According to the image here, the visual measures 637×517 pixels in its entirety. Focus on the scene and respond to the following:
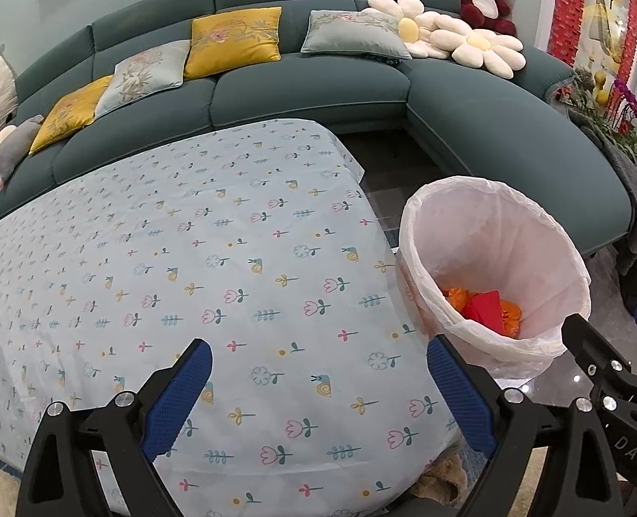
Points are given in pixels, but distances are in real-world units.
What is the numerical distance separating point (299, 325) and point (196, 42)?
4.244ft

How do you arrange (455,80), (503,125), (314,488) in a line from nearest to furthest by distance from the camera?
(314,488)
(503,125)
(455,80)

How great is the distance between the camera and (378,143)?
1.227 meters

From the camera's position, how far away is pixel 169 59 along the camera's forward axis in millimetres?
834

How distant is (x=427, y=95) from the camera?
0.769m

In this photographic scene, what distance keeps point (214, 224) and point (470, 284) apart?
0.410m

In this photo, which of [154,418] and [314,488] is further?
[314,488]

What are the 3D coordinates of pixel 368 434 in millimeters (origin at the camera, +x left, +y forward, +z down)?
(-38, 183, 133)

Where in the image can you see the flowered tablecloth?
(187, 253)

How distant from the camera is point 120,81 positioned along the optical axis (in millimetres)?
777

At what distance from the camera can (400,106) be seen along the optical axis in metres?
0.879

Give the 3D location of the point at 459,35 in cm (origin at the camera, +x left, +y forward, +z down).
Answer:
(-70.8, 95.4, -111.3)

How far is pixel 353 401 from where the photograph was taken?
0.658ft

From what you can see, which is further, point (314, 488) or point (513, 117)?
point (513, 117)

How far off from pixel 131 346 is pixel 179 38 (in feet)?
4.602

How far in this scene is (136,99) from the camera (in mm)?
801

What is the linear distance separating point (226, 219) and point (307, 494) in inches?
11.73

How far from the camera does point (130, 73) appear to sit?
78.5 centimetres
